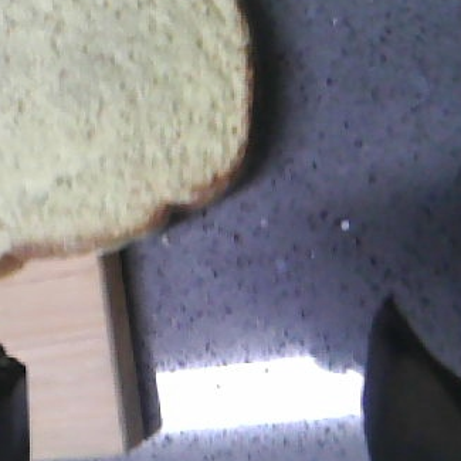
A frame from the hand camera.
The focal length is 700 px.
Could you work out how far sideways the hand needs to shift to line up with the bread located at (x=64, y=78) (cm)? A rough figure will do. Left: 4 centimetres.
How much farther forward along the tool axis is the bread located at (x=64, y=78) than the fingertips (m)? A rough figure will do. 0.15 metres.
